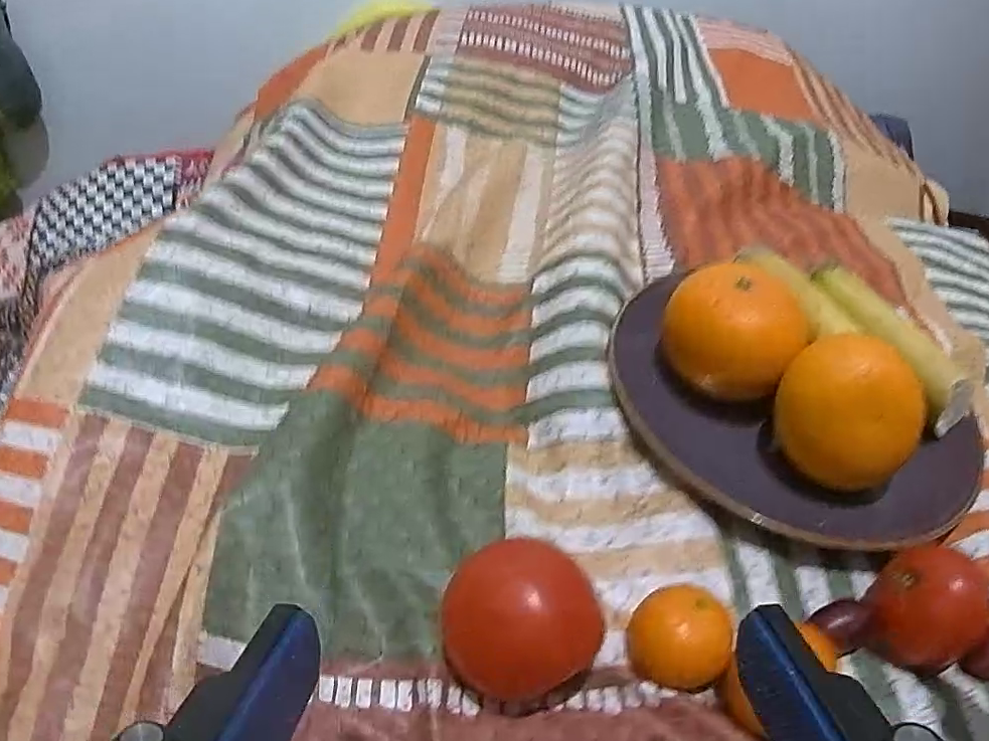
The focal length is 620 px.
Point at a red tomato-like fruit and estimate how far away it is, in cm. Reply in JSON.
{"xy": [519, 613], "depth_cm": 16.2}
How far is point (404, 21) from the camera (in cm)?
49.0
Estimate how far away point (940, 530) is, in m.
0.210
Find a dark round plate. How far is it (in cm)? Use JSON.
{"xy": [720, 449], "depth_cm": 24.9}
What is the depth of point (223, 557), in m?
0.183
